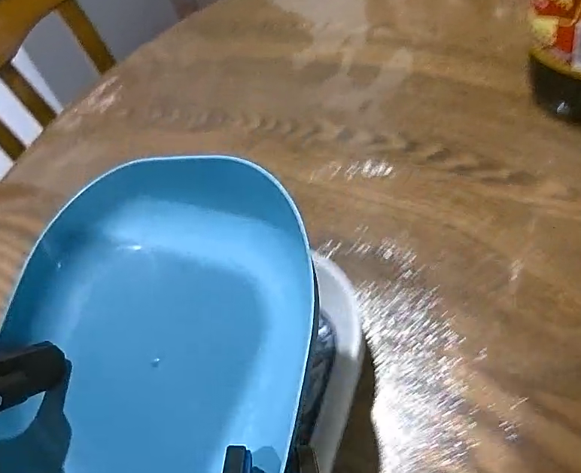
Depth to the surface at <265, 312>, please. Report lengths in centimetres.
14.7cm.
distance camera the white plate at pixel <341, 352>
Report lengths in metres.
0.151m.
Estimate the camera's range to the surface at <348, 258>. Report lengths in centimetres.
21.4cm.
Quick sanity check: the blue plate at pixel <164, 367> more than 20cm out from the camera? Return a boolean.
False
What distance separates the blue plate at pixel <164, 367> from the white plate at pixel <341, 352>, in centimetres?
5.9cm.
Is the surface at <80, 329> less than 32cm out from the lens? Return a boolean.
True
